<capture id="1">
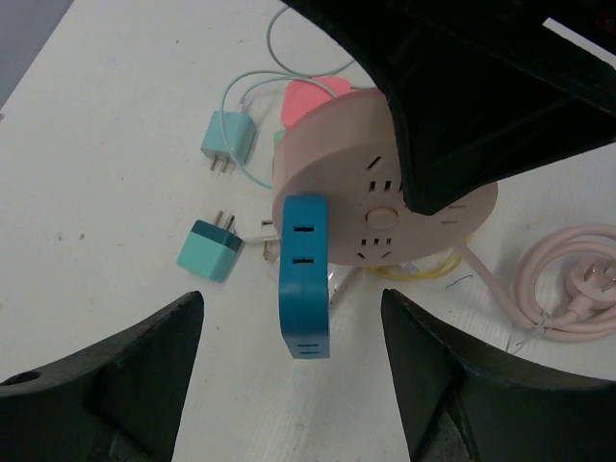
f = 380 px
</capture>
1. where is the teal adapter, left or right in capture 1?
Left
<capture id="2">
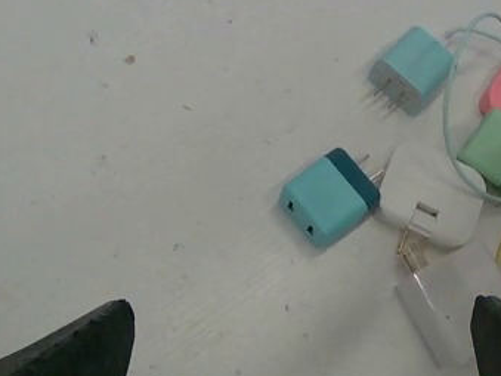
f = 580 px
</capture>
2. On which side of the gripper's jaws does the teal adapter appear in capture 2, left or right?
Right
